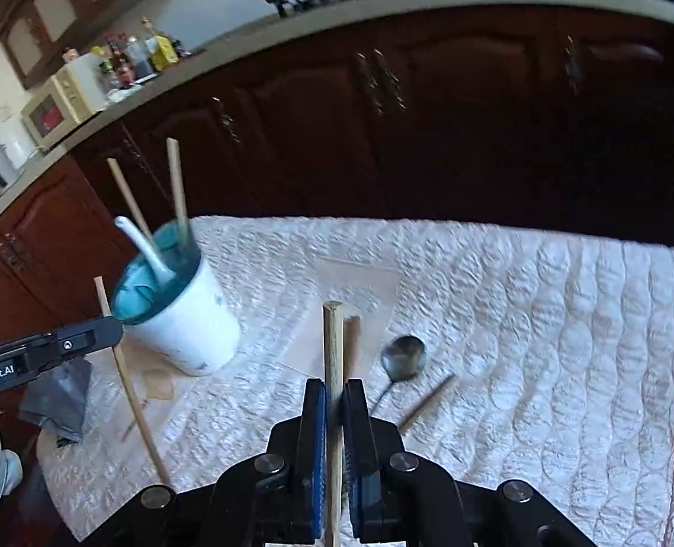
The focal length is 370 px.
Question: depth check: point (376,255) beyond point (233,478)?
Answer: Yes

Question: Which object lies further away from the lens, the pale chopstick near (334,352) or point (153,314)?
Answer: Point (153,314)

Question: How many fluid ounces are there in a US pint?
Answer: There are 16 US fluid ounces in a US pint.

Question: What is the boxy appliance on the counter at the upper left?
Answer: A microwave oven

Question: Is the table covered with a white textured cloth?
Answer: Yes, a white cloth with a puckered texture covers the table.

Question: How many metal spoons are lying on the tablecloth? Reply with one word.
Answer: One

